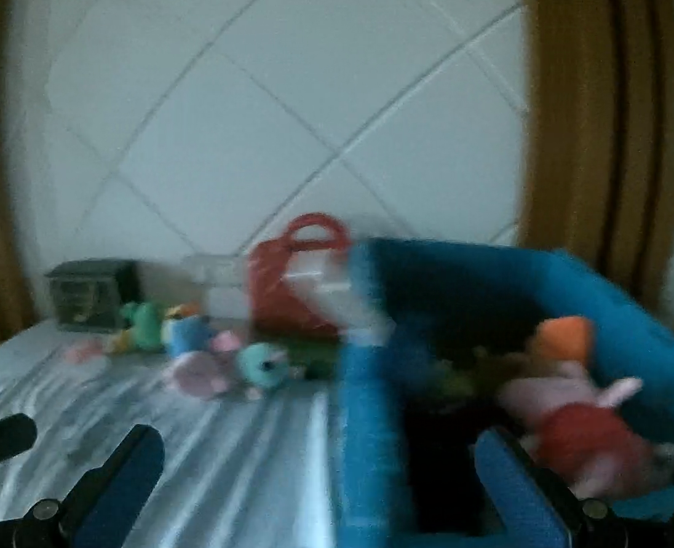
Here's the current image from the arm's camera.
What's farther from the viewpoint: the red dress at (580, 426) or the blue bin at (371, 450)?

the red dress

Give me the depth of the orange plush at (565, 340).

about 47.9 centimeters

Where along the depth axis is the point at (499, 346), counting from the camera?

about 70.8 centimeters

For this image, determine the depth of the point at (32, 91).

about 75.6 centimeters

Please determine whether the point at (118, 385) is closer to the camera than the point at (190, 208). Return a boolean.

true

